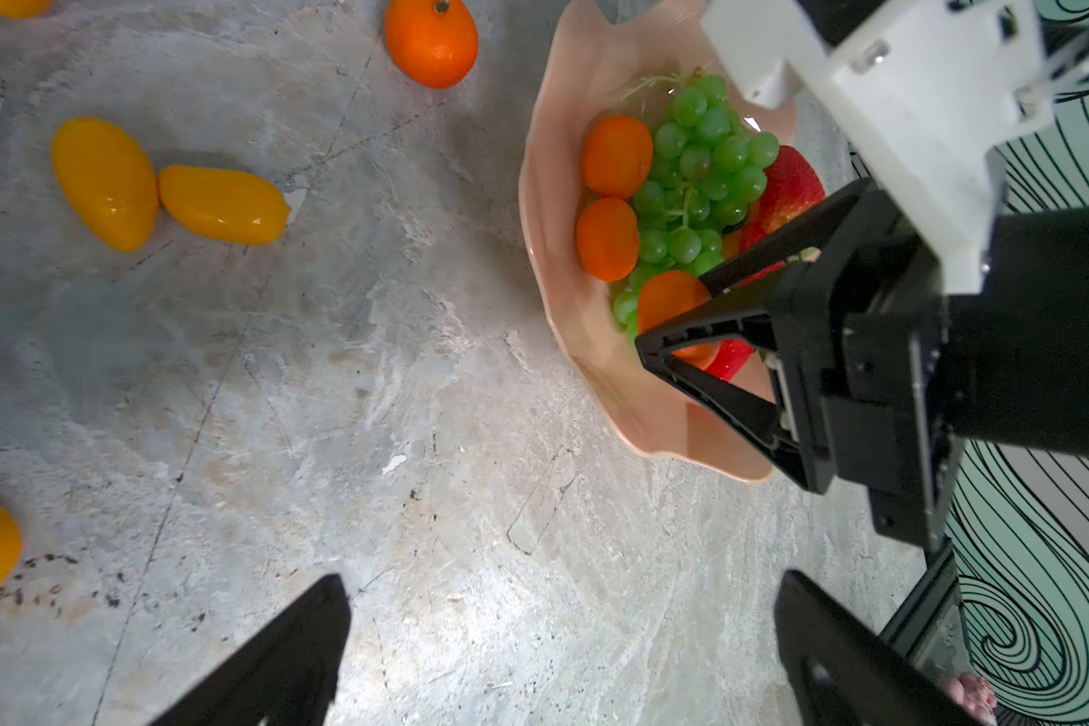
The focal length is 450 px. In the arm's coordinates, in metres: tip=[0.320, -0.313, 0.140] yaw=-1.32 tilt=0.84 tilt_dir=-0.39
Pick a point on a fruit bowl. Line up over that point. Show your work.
Fruit bowl: pixel (602, 57)
Going straight down, the gripper lands at: (404, 499)
Error right in the image ≈ 0.072 m
Error up in the image ≈ 0.201 m
Image right, in the arm's axes = (cos(yaw), sin(yaw)) = (cos(-1.32), sin(-1.32)) = (0.248, -0.969)
Image up, in the arm's axes = (-sin(yaw), cos(yaw)) = (0.969, 0.248)
Move = error right * image right + error up * image up = 0.072 * (0.248, -0.969) + 0.201 * (0.969, 0.248) = (0.213, -0.020) m
New position = tip + move = (0.320, -0.313) + (0.213, -0.020) = (0.533, -0.333) m
Length of the move = sqrt(0.213^2 + (-0.020)^2) = 0.214 m
Already lined up (within 0.02 m)? 0.214 >= 0.02, so no
